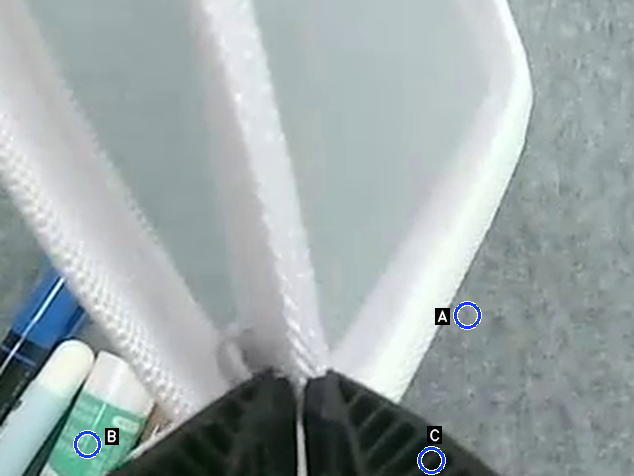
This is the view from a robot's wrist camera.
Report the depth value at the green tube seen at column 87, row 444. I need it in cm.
22.1
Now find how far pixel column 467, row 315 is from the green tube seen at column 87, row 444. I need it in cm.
12.4
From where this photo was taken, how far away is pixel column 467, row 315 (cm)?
27.6
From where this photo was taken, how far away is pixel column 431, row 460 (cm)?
10.5
